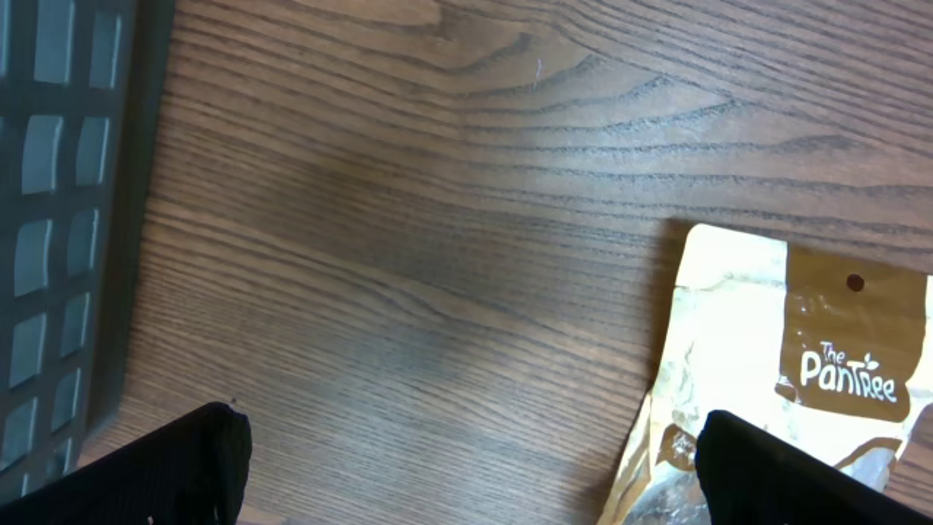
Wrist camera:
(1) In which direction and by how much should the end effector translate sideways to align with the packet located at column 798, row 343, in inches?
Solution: The sideways correction needed to align the end effector with the packet located at column 798, row 343 is 5.5 inches right.
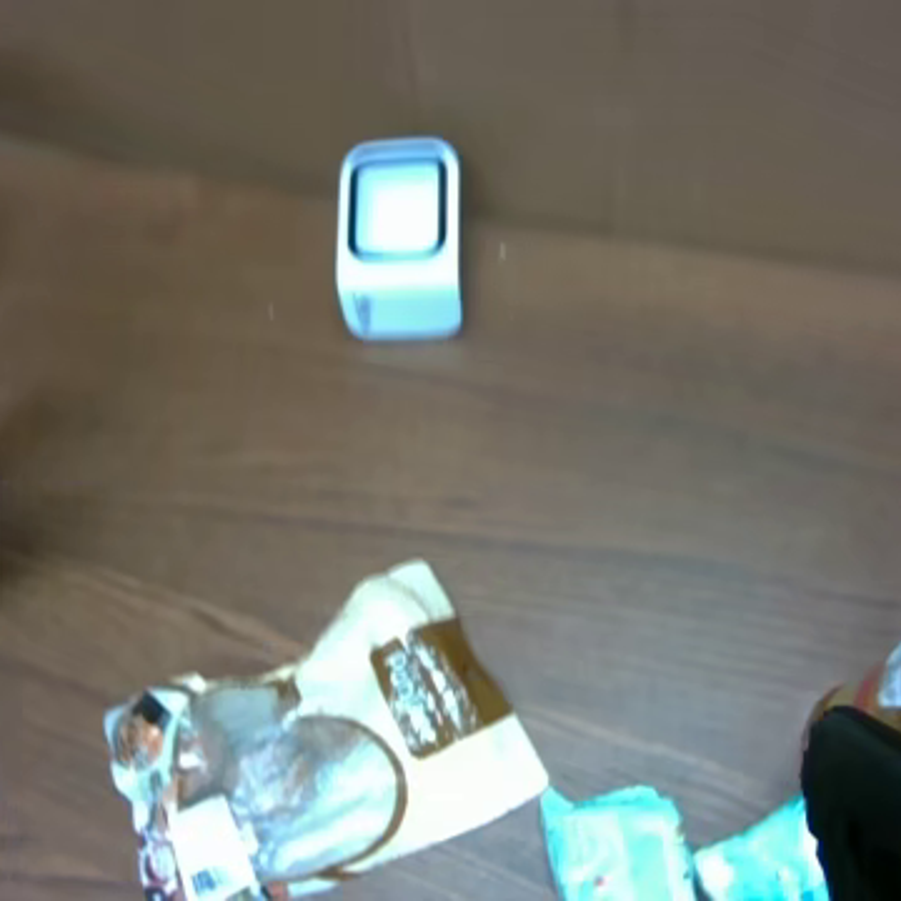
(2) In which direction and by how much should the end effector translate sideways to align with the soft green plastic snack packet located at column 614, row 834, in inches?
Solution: The sideways correction needed to align the end effector with the soft green plastic snack packet located at column 614, row 834 is 3.9 inches right.
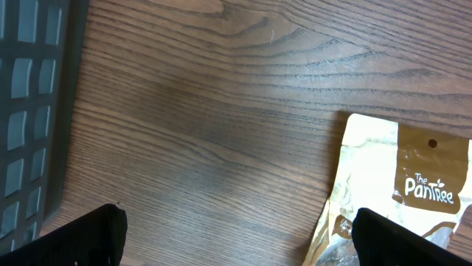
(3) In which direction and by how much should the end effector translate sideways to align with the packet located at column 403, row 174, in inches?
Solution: The sideways correction needed to align the end effector with the packet located at column 403, row 174 is 5.3 inches right.
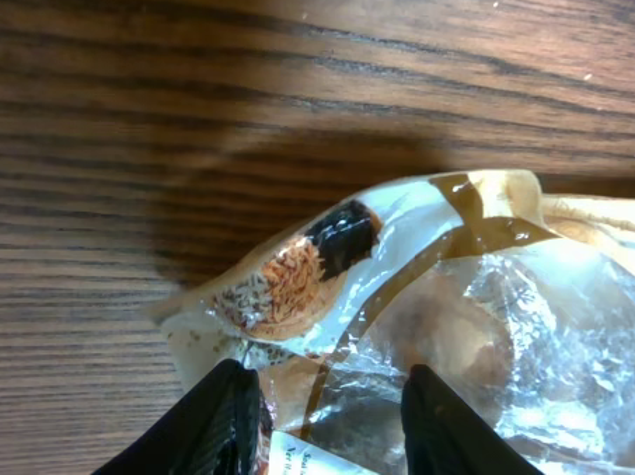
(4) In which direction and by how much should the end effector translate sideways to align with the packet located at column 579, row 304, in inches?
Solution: The sideways correction needed to align the end effector with the packet located at column 579, row 304 is 2.3 inches right.
